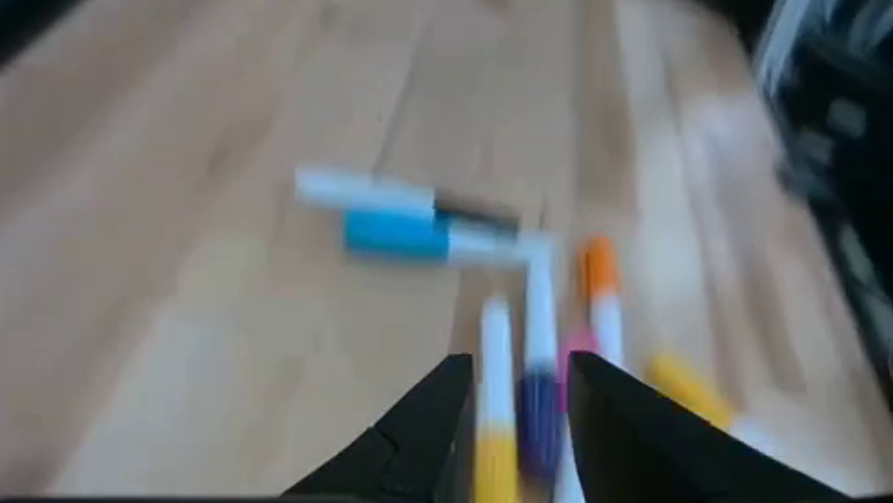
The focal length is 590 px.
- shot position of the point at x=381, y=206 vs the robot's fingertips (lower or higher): higher
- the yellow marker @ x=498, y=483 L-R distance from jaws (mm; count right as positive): -3
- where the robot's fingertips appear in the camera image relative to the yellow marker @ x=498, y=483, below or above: above
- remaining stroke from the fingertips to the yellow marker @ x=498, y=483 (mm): 43
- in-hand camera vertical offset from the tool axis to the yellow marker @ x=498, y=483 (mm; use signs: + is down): 58
